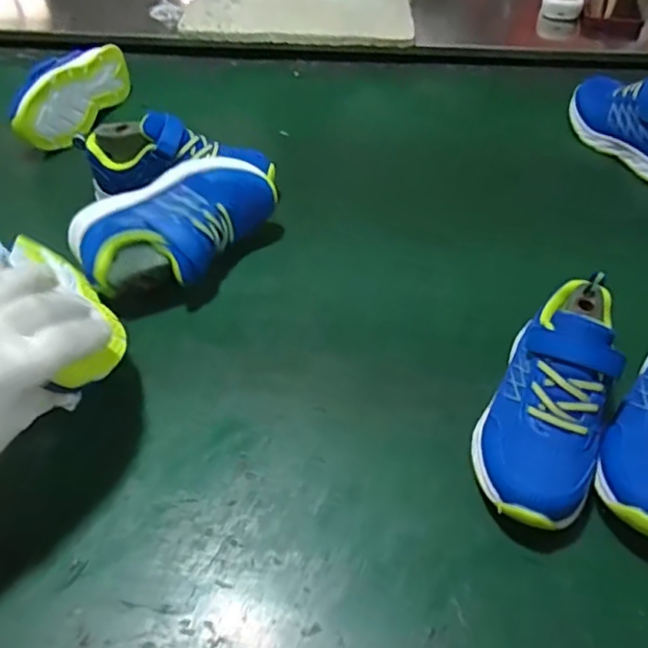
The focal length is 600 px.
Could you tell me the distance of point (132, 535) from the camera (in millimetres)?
375

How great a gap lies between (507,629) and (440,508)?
0.077 metres

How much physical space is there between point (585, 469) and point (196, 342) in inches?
11.58

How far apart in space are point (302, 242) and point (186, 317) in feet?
0.451

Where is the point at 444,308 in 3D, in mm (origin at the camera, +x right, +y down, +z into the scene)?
(103, -13, 514)

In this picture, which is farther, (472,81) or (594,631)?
(472,81)

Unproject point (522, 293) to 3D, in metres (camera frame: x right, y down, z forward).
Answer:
(0.172, -0.026, 0.524)

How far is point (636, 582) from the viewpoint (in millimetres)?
360

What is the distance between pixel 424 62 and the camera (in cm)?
80.4

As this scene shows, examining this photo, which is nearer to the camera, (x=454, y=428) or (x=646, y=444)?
(x=646, y=444)

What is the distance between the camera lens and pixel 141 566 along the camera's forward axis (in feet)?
1.188

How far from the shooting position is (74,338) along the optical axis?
35.1 cm

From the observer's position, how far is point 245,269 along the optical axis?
1.759 ft

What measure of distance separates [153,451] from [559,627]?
0.900ft

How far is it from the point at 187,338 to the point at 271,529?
0.175 metres

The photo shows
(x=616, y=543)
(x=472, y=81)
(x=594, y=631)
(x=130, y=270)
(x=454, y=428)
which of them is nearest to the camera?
(x=594, y=631)

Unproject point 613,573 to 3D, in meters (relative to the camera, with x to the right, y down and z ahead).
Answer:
(0.174, 0.150, 0.364)

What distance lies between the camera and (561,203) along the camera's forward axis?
631 mm

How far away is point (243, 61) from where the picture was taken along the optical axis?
2.643 feet

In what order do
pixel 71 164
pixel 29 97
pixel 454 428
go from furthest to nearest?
pixel 71 164 > pixel 29 97 > pixel 454 428

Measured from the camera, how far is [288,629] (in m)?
0.342

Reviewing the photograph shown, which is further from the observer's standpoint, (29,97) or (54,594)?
(29,97)

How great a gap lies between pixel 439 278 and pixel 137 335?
26.5 cm
